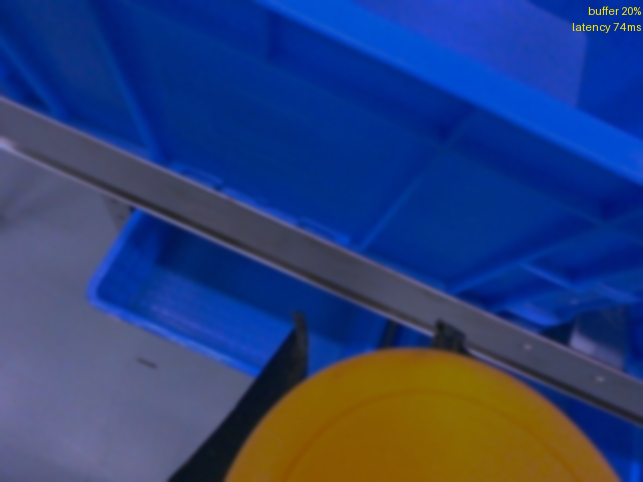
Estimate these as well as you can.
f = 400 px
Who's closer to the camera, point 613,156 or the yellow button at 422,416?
The yellow button at 422,416
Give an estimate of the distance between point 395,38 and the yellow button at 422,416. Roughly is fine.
4 inches
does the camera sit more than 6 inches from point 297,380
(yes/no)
No
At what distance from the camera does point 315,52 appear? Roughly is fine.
5 inches
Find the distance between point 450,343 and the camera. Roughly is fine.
4 inches
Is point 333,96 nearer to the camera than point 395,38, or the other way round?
Point 395,38
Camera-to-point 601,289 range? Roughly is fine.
7 inches
